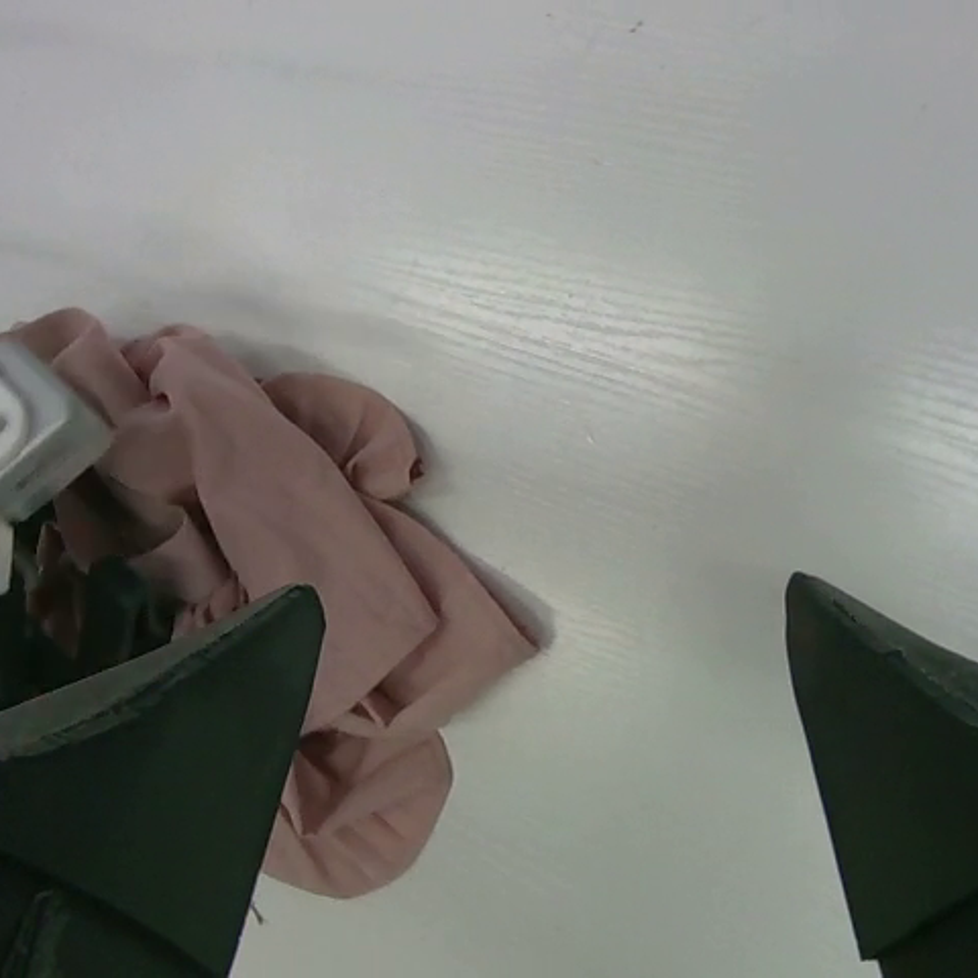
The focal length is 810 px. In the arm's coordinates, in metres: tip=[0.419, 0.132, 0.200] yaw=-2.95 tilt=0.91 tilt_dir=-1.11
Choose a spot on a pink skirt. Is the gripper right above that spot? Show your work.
Pink skirt: pixel (290, 551)
Where the gripper would land: (712, 539)
Offset right in the picture ~ -0.159 m
Offset up in the picture ~ -0.004 m
Picture right, in the arm's axes = (cos(yaw), sin(yaw)) = (cos(-2.95), sin(-2.95)) = (-0.982, -0.190)
Picture up, in the arm's axes = (-sin(yaw), cos(yaw)) = (0.190, -0.982)
Move = offset right * picture right + offset up * picture up = -0.159 * (-0.982, -0.190) + (-0.004) * (0.190, -0.982) = (0.155, 0.034) m
Goal = tip + move = (0.419, 0.132) + (0.155, 0.034) = (0.574, 0.166) m
Distance to move = sqrt(0.155**2 + 0.034**2) = 0.159 m
Lined up (within 0.02 m)? 0.159 >= 0.02, so no
